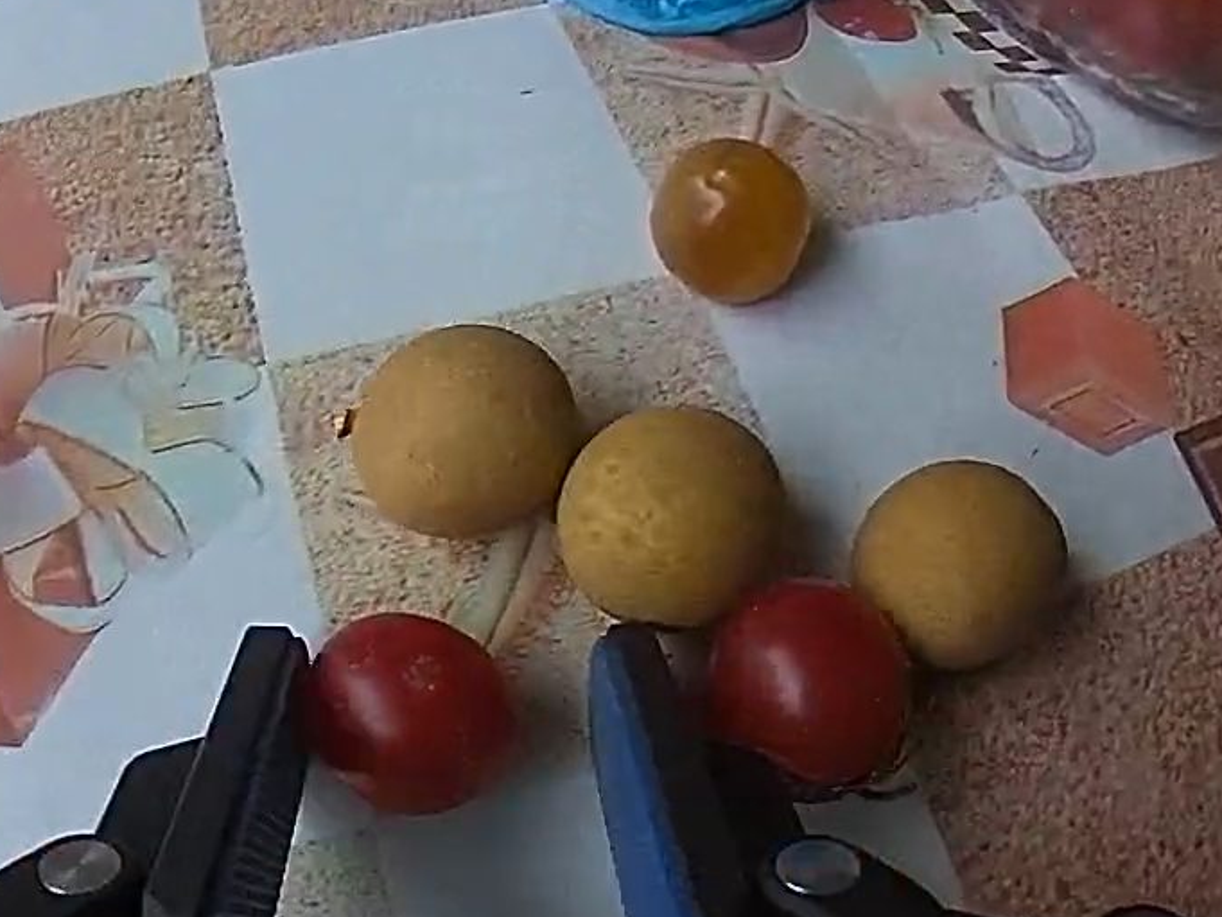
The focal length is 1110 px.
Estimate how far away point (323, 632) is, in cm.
13.3
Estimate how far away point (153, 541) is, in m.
0.141
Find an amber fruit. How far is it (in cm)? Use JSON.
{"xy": [731, 221], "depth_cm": 14.7}
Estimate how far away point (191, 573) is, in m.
0.138
